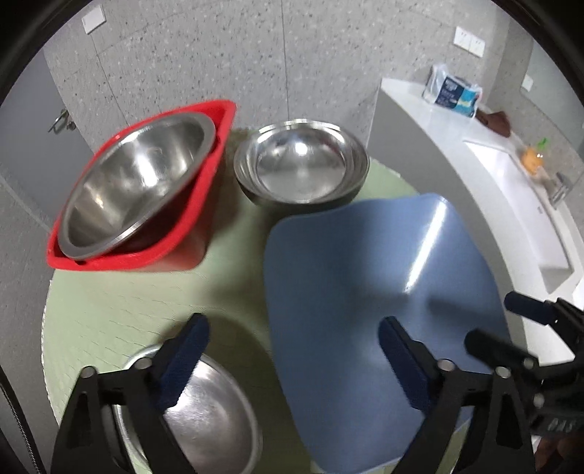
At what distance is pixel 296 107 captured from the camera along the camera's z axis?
89.1cm

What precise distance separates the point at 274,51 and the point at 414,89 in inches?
20.89

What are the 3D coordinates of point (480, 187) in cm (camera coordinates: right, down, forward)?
(50.5, -17.7, 50.2)

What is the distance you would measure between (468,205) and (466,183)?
0.181 feet

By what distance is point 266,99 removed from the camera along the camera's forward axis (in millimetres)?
851

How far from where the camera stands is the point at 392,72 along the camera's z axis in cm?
74.3

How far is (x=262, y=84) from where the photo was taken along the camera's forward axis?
2.585 ft

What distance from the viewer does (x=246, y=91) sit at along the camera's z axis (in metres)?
0.805

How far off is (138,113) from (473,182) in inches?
46.80

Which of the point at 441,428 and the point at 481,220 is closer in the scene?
the point at 441,428

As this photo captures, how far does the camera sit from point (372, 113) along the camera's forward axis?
921 millimetres

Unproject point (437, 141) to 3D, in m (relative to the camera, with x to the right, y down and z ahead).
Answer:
(0.428, -0.322, 0.576)

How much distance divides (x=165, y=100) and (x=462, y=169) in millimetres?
1036

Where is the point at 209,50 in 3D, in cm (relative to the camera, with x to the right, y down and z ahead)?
(-26.3, -69.8, 62.5)

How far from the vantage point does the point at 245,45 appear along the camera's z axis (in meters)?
0.632

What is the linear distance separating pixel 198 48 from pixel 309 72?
16.26 inches

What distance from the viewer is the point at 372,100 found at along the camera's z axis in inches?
33.99

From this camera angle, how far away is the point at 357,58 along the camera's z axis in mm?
697

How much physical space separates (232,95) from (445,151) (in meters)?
0.758
